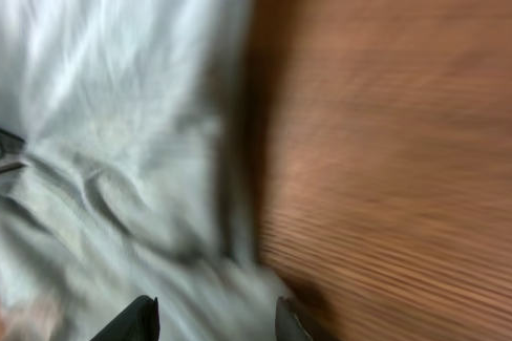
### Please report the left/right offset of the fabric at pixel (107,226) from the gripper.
Best guess: 5.5 centimeters to the left.

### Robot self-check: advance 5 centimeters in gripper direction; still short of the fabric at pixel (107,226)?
yes

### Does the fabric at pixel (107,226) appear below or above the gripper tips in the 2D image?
The fabric at pixel (107,226) appears above the gripper tips in the 2D image.

